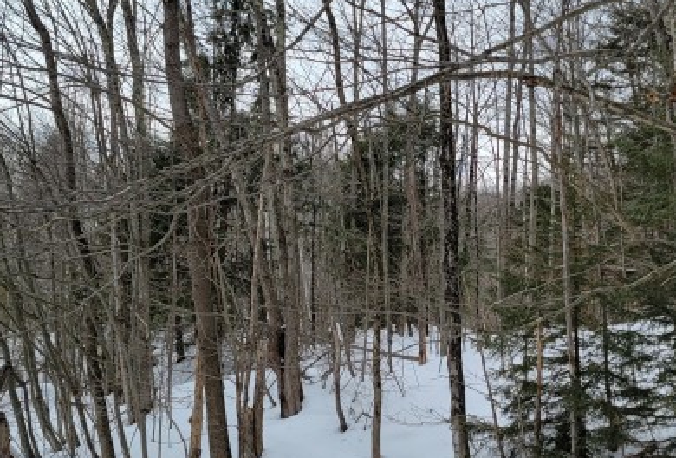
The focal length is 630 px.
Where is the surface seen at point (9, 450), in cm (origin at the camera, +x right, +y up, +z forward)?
(-401, -274, 816)

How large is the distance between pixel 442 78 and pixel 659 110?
4.14 metres

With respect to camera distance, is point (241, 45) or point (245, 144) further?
point (241, 45)

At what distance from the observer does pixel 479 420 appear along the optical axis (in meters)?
6.95

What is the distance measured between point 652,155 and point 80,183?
750cm

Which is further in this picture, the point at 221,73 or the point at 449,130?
the point at 221,73

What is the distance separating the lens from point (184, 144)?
6226 millimetres

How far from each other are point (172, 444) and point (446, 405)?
4024mm

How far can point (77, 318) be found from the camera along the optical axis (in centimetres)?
984

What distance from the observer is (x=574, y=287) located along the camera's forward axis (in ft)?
20.1

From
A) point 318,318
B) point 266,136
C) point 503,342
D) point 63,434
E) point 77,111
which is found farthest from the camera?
point 318,318

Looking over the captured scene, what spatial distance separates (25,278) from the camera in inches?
361

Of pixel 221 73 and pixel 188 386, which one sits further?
pixel 188 386

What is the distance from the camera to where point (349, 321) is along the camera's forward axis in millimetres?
12489

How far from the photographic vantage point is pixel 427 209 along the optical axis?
15552 millimetres

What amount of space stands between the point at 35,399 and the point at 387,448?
6112 mm

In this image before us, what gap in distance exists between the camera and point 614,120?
5.45 meters

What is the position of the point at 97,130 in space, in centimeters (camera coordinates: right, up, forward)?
(-359, 146, 1020)

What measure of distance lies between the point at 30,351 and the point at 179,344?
689 cm

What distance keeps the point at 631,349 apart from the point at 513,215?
669cm

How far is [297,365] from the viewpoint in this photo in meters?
9.47

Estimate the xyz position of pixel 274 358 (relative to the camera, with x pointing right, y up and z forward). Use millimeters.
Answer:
(-948, -1986, 9740)

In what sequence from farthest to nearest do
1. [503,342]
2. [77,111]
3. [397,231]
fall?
[397,231] → [77,111] → [503,342]
